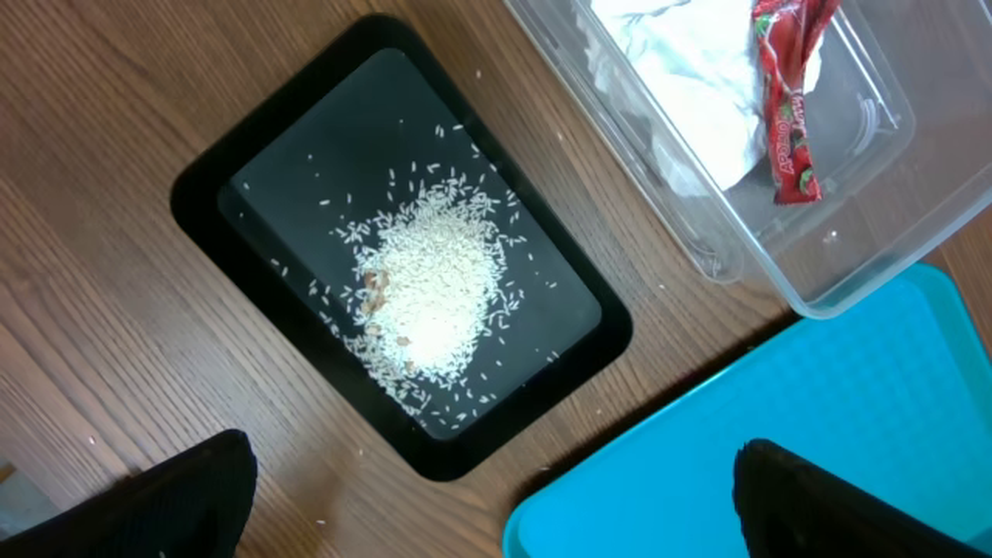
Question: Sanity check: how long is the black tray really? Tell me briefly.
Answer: Probably 295 mm.

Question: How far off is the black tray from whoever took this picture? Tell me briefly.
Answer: Its depth is about 343 mm.

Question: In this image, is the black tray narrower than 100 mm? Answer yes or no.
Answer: No.

